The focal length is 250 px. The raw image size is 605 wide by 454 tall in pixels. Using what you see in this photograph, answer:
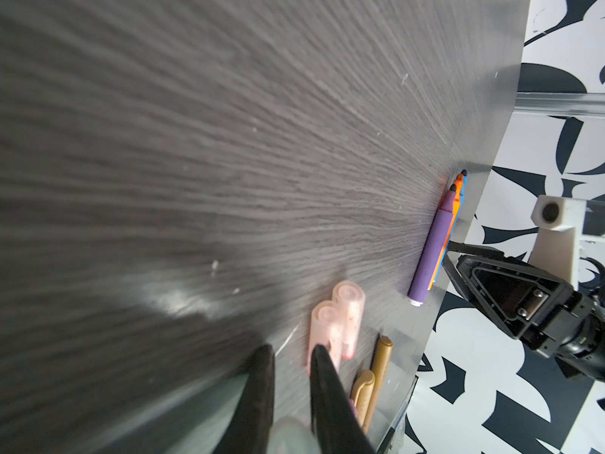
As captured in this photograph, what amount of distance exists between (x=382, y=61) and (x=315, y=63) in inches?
1.63

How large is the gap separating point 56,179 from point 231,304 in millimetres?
51

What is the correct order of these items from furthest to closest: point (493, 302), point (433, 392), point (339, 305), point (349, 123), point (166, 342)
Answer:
point (433, 392) > point (493, 302) > point (339, 305) > point (349, 123) > point (166, 342)

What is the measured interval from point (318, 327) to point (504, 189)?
74.5cm

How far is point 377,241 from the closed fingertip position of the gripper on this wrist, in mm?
87

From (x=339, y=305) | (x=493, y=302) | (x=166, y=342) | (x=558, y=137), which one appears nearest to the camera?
(x=166, y=342)

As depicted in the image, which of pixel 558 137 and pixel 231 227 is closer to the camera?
pixel 231 227

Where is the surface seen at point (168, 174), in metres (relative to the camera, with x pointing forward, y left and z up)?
(0.049, 0.027, 0.010)

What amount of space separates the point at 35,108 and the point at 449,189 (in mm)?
312

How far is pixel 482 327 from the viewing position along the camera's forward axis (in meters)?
0.682

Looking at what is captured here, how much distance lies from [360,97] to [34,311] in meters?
0.102

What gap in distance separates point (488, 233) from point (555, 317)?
0.493 meters

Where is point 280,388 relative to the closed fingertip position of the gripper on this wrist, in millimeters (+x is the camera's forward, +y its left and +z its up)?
(21, 5, -21)

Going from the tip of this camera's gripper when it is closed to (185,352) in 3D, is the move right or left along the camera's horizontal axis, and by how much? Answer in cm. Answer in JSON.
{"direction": "left", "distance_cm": 2.6}

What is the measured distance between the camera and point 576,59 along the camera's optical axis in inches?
18.19

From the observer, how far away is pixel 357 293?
0.126 m

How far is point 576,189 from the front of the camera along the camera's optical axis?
0.581 m

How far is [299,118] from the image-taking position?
7.2cm

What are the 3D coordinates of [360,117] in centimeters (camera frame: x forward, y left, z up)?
(9.8, -2.2, 3.9)

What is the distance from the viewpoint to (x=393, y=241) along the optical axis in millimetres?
182

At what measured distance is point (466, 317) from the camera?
701 mm

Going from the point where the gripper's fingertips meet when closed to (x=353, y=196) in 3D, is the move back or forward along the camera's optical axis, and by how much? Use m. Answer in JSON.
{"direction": "forward", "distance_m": 0.017}

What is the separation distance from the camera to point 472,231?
27.26 inches

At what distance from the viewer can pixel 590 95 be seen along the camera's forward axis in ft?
1.797

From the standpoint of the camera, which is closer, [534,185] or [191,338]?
[191,338]

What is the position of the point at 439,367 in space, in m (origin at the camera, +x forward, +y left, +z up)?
(0.740, -0.379, -0.363)

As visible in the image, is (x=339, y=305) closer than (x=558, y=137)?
Yes
